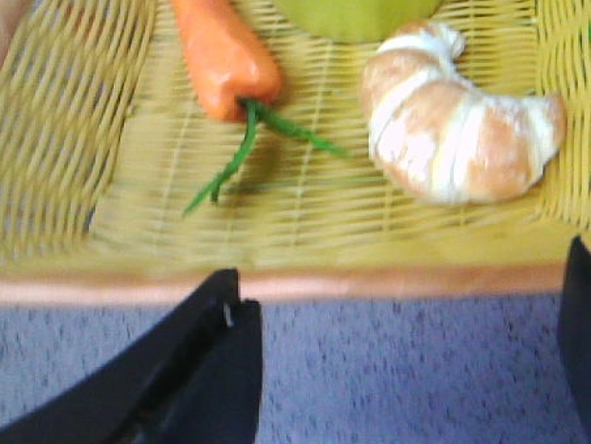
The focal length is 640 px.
Question: What's the approach distance from the fingertips to the yellow basket at (100, 144)?
1) 38.6 cm
2) 19.1 cm
Answer: 2

Question: The gripper must shift which way to line up with the yellow basket at (100, 144), left or right?
1) left
2) right
Answer: 1

